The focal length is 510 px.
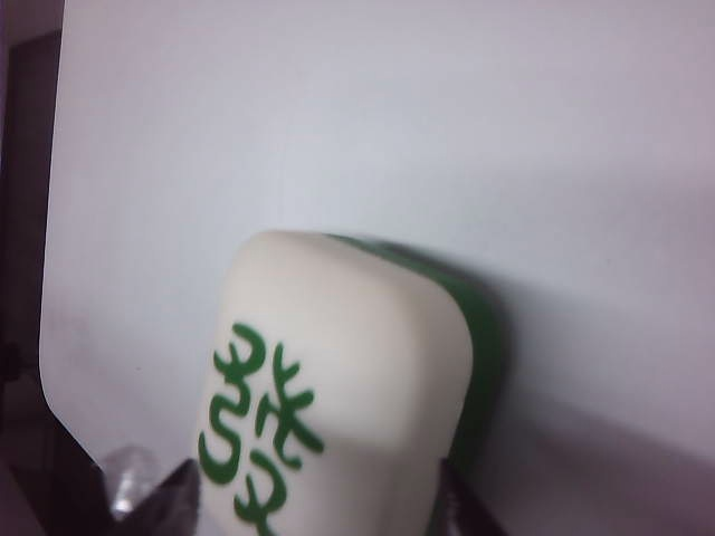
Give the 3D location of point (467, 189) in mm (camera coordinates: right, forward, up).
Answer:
(36, 175, 27)

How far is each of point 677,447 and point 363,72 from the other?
0.17 m

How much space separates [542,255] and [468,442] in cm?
6.7

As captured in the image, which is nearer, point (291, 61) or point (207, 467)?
point (207, 467)

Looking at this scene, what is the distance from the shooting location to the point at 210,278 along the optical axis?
284mm

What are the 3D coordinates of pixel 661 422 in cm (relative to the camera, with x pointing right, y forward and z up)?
(7.7, 13.3, -4.1)

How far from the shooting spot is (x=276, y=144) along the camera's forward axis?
0.25 m

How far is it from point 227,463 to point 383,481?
0.06 meters

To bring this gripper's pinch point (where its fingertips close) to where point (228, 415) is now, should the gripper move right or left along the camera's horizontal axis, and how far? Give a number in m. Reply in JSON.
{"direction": "left", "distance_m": 0.032}

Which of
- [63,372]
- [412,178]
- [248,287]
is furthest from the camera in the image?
[63,372]

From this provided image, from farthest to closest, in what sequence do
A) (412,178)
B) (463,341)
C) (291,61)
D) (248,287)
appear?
1. (291,61)
2. (412,178)
3. (248,287)
4. (463,341)

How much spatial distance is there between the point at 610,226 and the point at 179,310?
0.24m

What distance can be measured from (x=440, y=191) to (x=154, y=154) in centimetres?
23.1

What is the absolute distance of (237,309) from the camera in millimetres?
156

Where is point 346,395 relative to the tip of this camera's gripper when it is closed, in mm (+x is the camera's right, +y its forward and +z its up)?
(5, 30, 5)

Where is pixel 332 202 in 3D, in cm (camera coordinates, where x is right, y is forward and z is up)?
(-1.4, 22.0, 2.8)

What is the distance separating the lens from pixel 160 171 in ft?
1.08

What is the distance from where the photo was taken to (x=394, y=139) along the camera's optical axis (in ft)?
0.65

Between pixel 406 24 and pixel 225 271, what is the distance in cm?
15.3

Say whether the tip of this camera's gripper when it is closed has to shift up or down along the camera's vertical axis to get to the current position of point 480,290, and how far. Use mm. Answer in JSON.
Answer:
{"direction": "up", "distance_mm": 29}

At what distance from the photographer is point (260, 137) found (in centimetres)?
25.8

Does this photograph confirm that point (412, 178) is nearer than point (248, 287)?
No

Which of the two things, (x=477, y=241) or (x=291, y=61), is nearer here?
(x=477, y=241)

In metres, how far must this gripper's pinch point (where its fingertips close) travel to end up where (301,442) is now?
0.04

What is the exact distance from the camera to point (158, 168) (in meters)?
0.33

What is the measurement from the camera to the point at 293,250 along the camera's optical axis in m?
0.16

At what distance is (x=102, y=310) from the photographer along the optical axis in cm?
38.3
